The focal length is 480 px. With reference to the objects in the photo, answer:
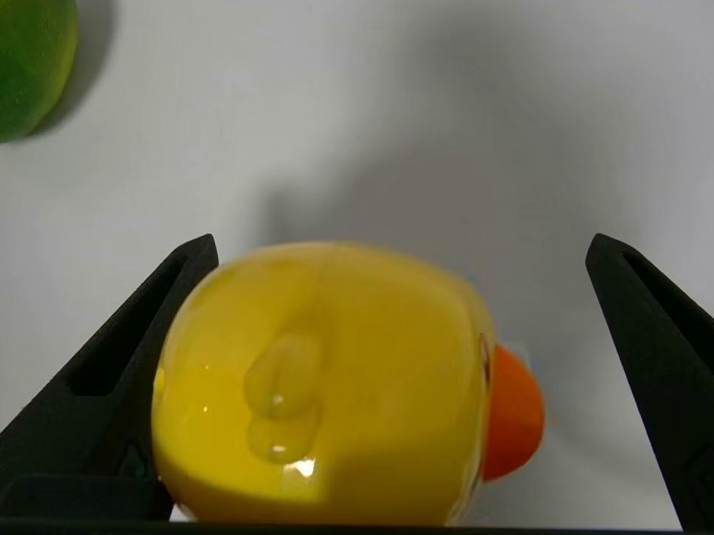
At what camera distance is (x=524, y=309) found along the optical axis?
172 mm

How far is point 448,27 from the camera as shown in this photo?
18.8 centimetres

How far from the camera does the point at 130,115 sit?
0.193 meters

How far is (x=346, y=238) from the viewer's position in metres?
0.180

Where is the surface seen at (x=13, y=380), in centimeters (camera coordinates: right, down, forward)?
(-13.0, 4.3, 18.1)

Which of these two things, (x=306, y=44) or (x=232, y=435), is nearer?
(x=232, y=435)

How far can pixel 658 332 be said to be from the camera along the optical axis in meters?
0.086

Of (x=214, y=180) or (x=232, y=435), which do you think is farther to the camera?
(x=214, y=180)

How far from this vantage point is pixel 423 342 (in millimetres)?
70

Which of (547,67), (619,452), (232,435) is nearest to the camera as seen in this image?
(232,435)

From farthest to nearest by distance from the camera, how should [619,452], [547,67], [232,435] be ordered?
[547,67], [619,452], [232,435]

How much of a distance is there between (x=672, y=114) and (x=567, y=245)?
64 mm

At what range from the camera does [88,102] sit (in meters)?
0.195

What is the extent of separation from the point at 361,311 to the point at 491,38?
16.0 cm

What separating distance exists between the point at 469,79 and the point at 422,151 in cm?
3.4

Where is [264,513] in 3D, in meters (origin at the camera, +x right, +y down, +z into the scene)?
(-0.012, 0.031, 0.060)

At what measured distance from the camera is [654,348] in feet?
0.286

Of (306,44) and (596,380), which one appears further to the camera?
(306,44)

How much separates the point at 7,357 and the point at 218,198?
100mm

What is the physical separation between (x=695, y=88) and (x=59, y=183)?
0.809 feet

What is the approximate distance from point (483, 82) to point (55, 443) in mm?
177

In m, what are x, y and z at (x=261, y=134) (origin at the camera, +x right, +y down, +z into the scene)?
(-0.037, -0.052, 0.188)

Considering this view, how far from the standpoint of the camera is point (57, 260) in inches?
7.34
